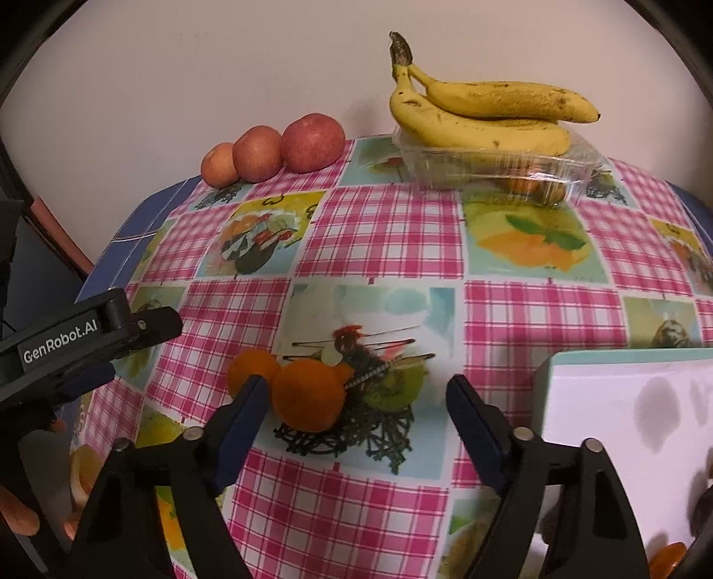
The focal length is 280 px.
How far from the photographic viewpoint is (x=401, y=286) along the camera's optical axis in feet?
0.574

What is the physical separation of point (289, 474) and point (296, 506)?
0.066 ft

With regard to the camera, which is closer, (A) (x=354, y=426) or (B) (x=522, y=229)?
(A) (x=354, y=426)

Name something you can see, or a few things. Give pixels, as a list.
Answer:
- clear box (498, 167)

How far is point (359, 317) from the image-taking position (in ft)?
0.568

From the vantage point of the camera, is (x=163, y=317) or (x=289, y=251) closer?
(x=163, y=317)

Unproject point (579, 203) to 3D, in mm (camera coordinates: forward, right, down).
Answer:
(184, 219, -100)

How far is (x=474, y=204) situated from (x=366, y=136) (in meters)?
0.213

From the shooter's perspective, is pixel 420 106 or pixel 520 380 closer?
pixel 520 380

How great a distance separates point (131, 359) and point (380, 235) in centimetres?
27.5

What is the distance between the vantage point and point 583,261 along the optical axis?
14.7 centimetres

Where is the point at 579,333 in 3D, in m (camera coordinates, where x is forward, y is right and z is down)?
(0.125, 0.137, 0.017)

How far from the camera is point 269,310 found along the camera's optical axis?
0.638ft

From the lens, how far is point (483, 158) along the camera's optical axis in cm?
16.4

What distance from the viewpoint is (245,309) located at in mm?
201

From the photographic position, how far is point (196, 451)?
0.062 metres

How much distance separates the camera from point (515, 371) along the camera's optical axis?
131 millimetres

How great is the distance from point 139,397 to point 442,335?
0.259 metres
